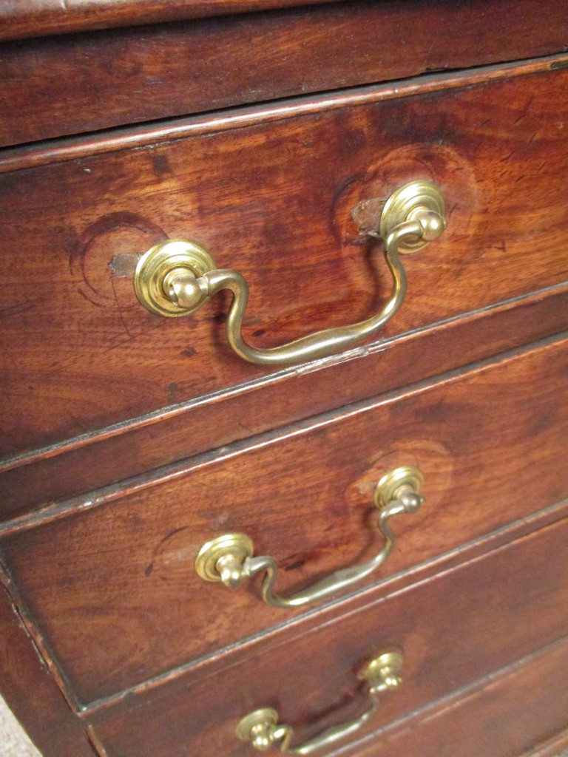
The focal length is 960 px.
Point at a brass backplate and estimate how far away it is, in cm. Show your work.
Location: (162, 268)
Edges: (143, 304), (194, 242)
Apparent span = sqrt((194 - 143)**2 + (304 - 242)**2) = 80 px
True span ~ 2.8 cm
Depth = focal length * true span / apparent span = 960 * 2.8 / 80 = 33.6 cm
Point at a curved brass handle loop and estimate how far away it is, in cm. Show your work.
Location: (202, 279)
Edges: (148, 309), (443, 229)
Apparent span = sqrt((443 - 148)**2 + (309 - 229)**2) = 306 px
True span ~ 11.0 cm
Depth = focal length * true span / apparent span = 960 * 11.0 / 306 = 34.5 cm
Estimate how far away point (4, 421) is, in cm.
35.3
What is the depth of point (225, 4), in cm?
29.7
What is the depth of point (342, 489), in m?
0.442
